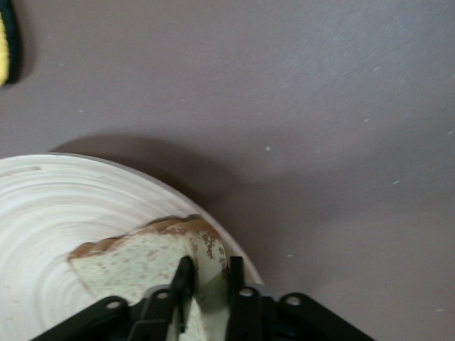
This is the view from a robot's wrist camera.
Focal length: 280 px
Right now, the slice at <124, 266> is 0.062 m from the gripper tips.
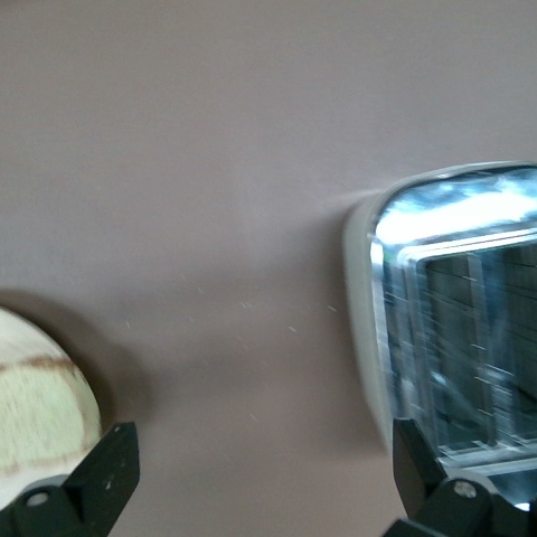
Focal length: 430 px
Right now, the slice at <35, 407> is 0.410 m from the gripper tips.
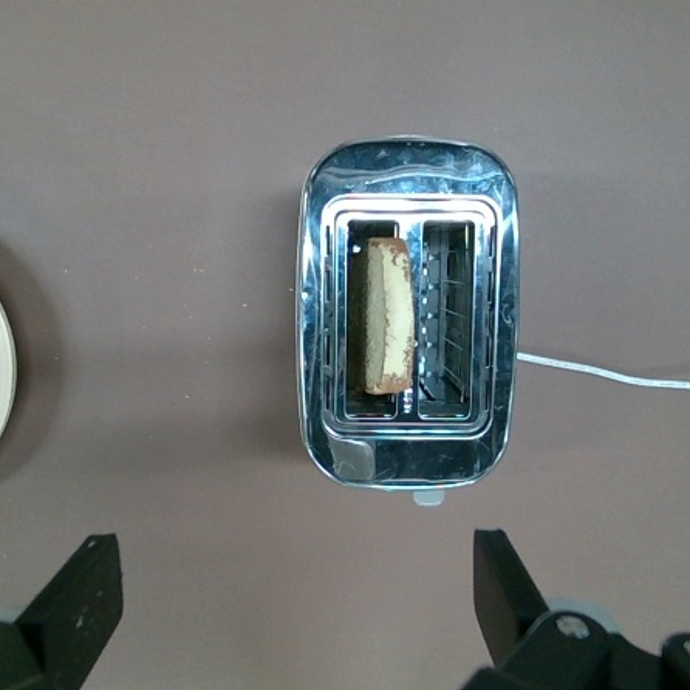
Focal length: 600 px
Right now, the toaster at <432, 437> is 0.270 m from the gripper tips.
